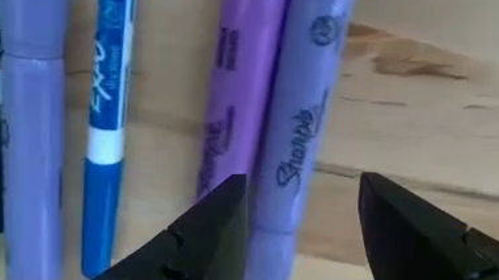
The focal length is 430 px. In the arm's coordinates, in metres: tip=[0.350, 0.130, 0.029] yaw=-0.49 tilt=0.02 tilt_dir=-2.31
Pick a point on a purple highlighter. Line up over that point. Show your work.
Purple highlighter: pixel (297, 95)
Where the gripper would land: (299, 156)
Offset right in the image ≈ -0.001 m
Offset up in the image ≈ 0.020 m
Image right, in the arm's axes = (cos(yaw), sin(yaw)) = (cos(-0.49), sin(-0.49)) = (0.882, -0.471)
Image up, in the arm's axes = (-sin(yaw), cos(yaw)) = (0.471, 0.882)
Move = offset right × image right + offset up × image up = -0.001 × (0.882, -0.471) + 0.020 × (0.471, 0.882) = (0.009, 0.018) m
Target = tip + move = (0.350, 0.130) + (0.009, 0.018) = (0.359, 0.148) m
Length of the move = √(0.009² + 0.018²) = 0.02012 m
Lined up before the move (within 0.02 m)? 0.02012 ≥ 0.02, so no
